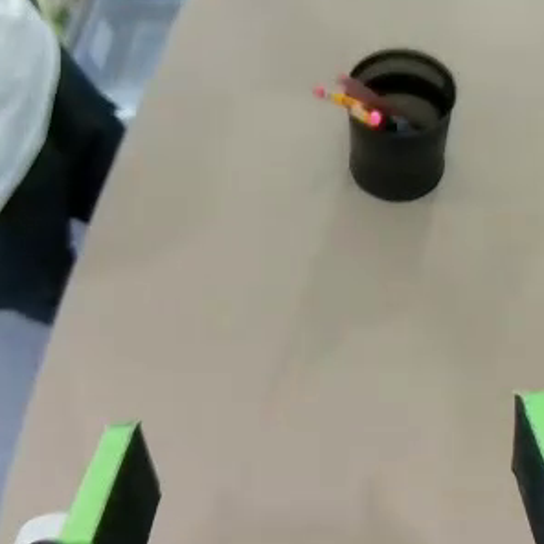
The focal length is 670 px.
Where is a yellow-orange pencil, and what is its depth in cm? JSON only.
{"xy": [359, 111], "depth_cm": 44.5}
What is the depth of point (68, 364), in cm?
51.1
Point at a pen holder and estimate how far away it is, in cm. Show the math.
Position in the image: (399, 157)
Opposite edges: (399, 201), (404, 50)
Size in pixels = √((404 − 399)² + (201 − 50)²) = 151 px
True size ≈ 12.2 cm
Distance = focal length × true size ÷ size in pixels = 670 × 12.2 ÷ 151 = 54.1 cm
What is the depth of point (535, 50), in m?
0.61
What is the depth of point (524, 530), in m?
0.43
